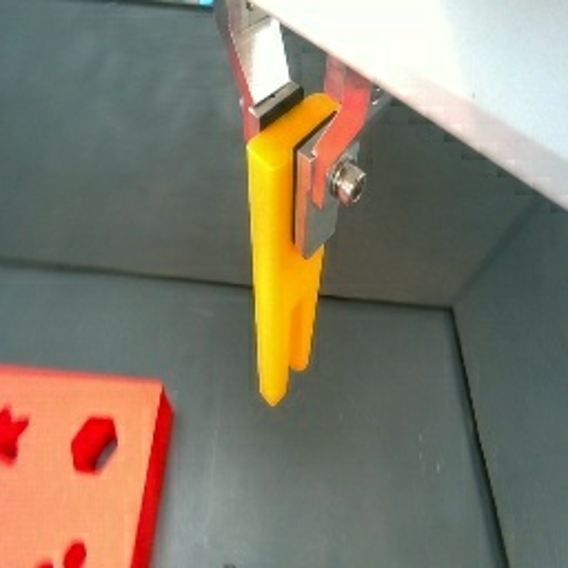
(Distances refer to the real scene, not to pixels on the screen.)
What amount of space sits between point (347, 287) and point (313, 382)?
91 mm

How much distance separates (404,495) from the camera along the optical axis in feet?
1.01

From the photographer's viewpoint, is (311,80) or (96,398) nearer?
(96,398)

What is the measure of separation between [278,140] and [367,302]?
296 mm

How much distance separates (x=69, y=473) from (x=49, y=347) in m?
0.14

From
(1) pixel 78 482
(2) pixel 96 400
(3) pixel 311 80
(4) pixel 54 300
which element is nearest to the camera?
(1) pixel 78 482

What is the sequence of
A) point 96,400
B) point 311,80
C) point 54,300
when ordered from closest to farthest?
point 96,400, point 311,80, point 54,300

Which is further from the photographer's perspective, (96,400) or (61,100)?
(61,100)

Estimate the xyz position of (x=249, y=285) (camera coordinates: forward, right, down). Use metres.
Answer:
(0.387, -0.031, 0.001)

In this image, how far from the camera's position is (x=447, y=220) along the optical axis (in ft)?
1.21

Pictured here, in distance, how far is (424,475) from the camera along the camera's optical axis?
0.32 metres

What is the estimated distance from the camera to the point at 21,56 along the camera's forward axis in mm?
346

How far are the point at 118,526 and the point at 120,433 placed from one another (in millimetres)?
50

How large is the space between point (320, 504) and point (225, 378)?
0.12m

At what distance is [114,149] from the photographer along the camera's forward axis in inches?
14.27

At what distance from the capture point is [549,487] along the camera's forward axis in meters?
0.28

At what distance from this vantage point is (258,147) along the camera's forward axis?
0.12m

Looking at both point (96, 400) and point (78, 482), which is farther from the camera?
point (96, 400)

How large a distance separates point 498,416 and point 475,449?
0.03 m

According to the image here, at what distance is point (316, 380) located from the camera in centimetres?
35.1

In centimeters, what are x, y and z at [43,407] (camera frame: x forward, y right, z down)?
(27.4, -18.7, 7.4)

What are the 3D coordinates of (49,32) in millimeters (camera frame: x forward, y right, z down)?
(342, -226, -188)

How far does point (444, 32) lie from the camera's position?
65 millimetres
